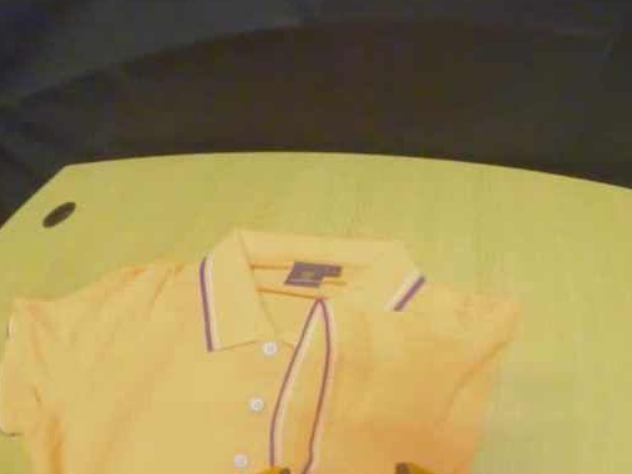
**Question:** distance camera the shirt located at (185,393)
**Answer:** ~9.7 in

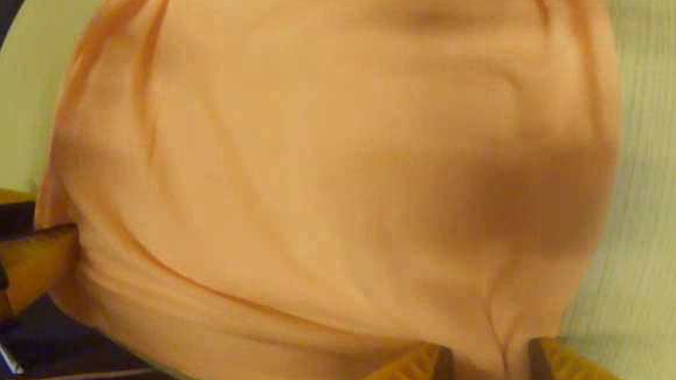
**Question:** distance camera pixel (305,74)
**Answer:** ~5.5 in

